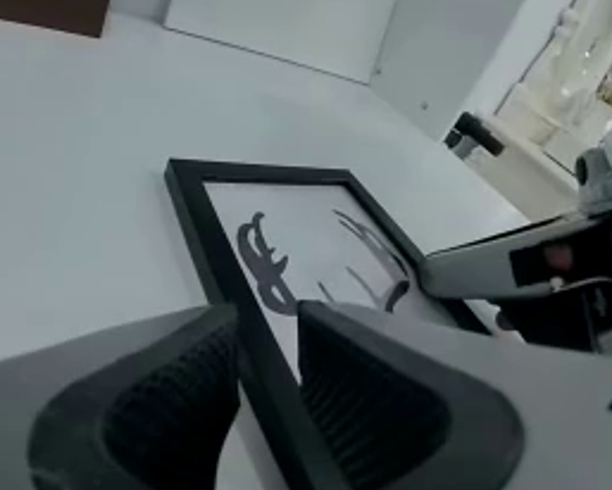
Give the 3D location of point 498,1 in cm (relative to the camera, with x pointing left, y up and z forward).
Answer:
(-30.3, 33.6, 42.3)

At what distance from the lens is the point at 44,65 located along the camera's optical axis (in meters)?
0.212

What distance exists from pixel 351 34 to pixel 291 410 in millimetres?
591

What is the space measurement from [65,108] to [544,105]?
1.281 meters

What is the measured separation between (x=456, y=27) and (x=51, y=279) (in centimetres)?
61.0

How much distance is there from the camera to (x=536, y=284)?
17.7 cm

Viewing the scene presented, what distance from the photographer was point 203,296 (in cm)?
16.6

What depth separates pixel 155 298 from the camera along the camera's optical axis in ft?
0.498

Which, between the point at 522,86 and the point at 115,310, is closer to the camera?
the point at 115,310

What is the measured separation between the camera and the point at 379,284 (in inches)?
8.52

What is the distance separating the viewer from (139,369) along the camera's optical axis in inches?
2.96

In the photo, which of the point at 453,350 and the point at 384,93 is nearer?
the point at 453,350

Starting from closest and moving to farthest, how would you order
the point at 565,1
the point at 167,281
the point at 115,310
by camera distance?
the point at 115,310 < the point at 167,281 < the point at 565,1

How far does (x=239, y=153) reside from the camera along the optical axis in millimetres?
262

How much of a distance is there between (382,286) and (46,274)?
0.171 meters

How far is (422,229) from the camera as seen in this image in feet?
1.022

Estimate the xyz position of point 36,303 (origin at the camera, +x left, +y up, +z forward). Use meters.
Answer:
(0.101, -0.029, 0.121)

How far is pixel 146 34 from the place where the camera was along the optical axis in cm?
34.3

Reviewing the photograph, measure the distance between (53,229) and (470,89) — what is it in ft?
1.825

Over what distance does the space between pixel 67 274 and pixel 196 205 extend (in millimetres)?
72

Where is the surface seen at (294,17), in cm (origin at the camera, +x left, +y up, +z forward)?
(1.2, 34.1, 47.0)

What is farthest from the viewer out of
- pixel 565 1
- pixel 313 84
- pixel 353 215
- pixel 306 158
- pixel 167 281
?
pixel 565 1

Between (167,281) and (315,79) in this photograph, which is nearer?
(167,281)
